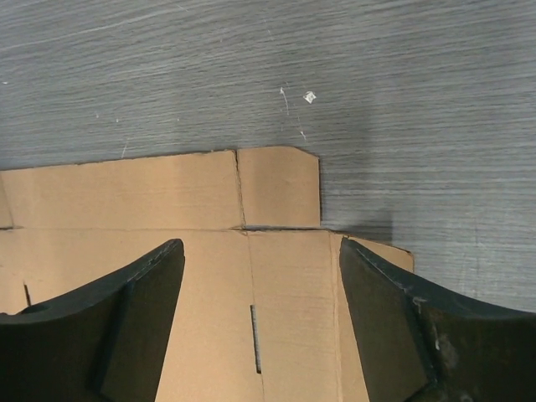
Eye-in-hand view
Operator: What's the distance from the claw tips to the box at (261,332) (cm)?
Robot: ~13.6 centimetres
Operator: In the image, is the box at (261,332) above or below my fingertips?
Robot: below
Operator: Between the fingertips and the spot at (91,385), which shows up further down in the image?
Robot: the spot at (91,385)
